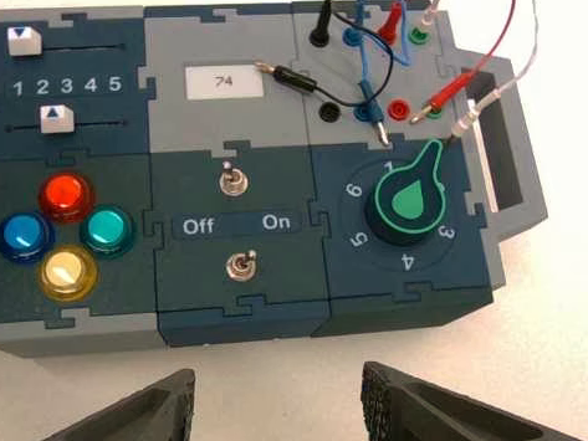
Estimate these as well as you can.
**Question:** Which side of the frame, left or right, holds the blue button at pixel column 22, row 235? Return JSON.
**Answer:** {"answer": "left"}

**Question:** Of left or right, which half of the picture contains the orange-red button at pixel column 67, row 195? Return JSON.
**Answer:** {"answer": "left"}

